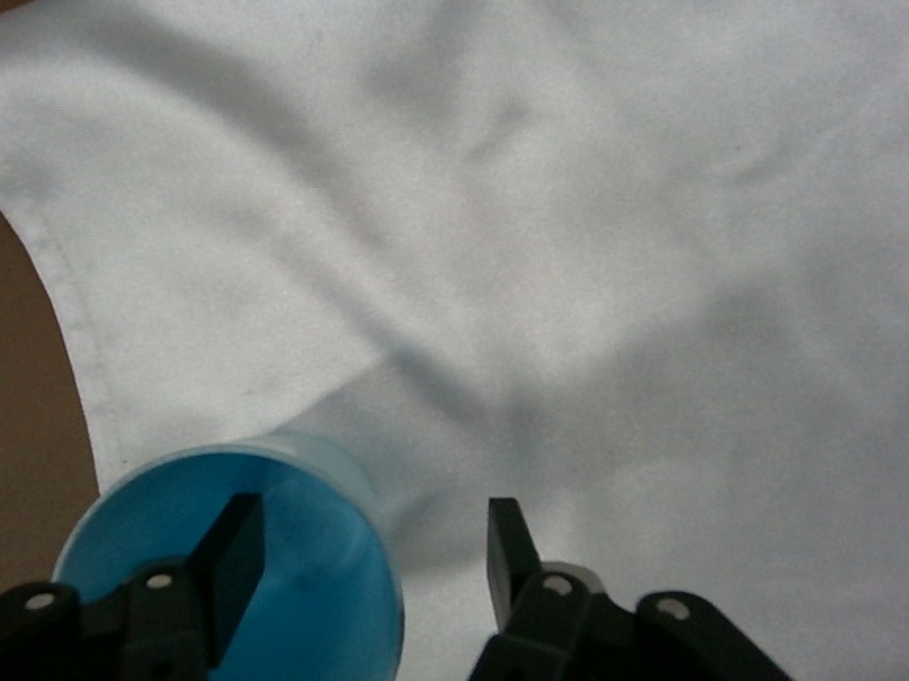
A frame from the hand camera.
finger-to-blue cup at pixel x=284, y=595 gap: 5.9 centimetres.
